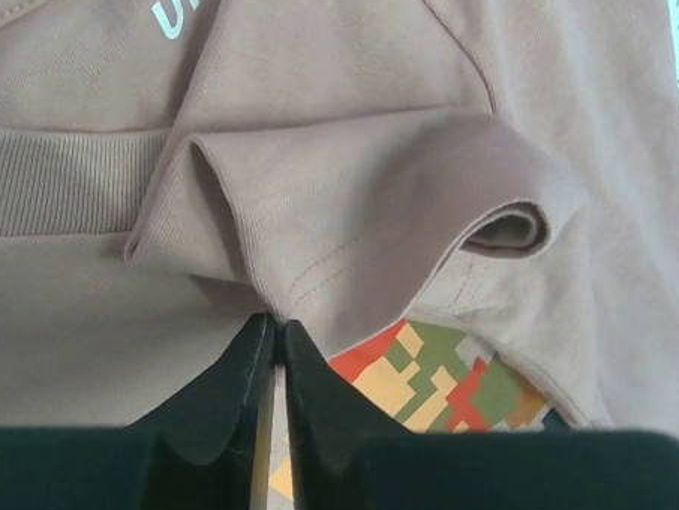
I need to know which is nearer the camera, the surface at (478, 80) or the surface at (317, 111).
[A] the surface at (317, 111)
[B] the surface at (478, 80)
A
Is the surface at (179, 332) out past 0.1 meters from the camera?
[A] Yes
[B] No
A
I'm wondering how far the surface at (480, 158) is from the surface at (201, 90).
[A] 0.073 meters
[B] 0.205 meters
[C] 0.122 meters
A
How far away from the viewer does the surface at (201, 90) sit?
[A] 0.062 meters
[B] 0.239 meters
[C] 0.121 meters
C
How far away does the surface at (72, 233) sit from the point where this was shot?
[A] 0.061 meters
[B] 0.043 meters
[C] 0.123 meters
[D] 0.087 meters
C
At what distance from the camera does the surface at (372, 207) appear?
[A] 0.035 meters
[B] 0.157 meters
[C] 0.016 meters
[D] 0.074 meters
B
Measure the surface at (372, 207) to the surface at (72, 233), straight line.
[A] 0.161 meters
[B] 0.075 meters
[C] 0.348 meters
B
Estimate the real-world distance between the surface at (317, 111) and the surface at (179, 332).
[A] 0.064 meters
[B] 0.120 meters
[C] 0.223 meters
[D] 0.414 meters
A
